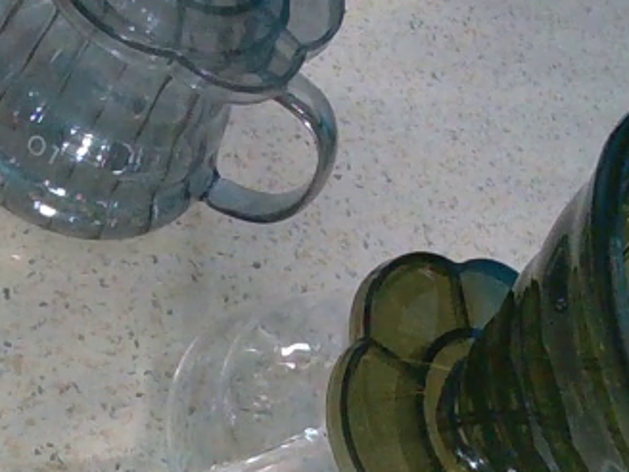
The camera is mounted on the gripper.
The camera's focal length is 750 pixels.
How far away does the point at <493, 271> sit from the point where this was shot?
224 mm
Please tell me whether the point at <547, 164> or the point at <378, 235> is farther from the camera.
The point at <547, 164>
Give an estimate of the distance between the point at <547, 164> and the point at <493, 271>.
258 mm
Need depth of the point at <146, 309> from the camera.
268 mm
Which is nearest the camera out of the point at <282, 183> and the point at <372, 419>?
The point at <372, 419>
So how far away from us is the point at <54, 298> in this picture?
248 mm
